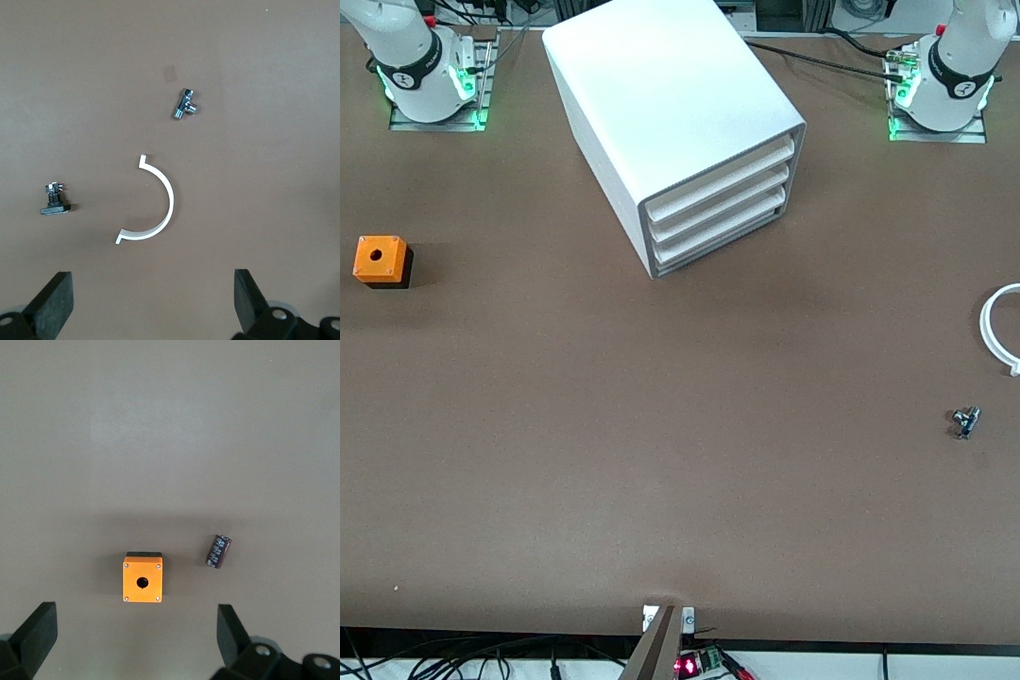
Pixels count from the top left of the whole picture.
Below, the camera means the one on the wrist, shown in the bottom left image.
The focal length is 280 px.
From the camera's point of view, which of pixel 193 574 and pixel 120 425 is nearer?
pixel 120 425

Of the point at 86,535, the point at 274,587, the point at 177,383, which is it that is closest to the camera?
the point at 177,383

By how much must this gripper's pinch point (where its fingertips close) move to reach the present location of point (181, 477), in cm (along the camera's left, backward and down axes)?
(-3.9, -36.7, -12.4)

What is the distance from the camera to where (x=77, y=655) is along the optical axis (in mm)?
587

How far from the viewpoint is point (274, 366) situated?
50.4 cm

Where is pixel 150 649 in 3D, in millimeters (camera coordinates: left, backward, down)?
(41, -591, 303)

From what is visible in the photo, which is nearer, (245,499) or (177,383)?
(177,383)

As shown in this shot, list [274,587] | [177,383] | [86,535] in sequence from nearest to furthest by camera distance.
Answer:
1. [177,383]
2. [86,535]
3. [274,587]

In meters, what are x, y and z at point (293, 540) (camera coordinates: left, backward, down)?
(-0.247, -0.562, 0.062)

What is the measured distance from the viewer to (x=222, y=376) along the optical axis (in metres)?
0.503

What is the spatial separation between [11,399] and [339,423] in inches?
24.20

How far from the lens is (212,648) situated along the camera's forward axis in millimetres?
596

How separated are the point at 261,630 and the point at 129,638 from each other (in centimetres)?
28.2

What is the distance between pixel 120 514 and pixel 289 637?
44.8 centimetres

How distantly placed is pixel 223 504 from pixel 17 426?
16.51 inches

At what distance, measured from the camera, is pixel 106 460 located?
519mm

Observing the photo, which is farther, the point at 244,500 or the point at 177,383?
the point at 244,500

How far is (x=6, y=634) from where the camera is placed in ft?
1.864

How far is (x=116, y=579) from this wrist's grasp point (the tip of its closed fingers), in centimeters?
41.7

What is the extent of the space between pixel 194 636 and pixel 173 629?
1.93 inches

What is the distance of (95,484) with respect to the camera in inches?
20.70

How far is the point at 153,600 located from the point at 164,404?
362 millimetres

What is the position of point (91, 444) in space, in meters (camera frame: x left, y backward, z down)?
(0.150, -0.513, -0.124)

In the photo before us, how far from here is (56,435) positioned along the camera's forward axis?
50.7 centimetres

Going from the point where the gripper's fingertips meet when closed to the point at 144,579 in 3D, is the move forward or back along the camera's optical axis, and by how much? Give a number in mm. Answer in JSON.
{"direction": "forward", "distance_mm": 343}

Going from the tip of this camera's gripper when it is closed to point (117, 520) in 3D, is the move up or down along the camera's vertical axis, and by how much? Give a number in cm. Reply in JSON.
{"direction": "up", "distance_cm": 4.0}

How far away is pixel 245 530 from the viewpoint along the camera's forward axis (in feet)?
1.818
